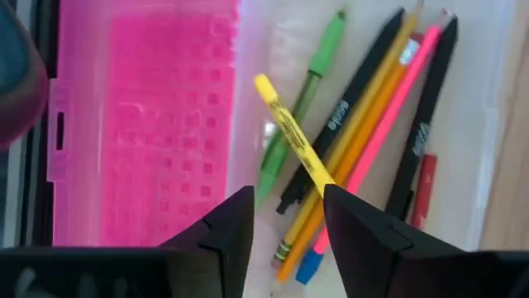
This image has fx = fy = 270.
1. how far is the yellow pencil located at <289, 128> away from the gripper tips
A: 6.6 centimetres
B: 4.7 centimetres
A: 6.6 centimetres
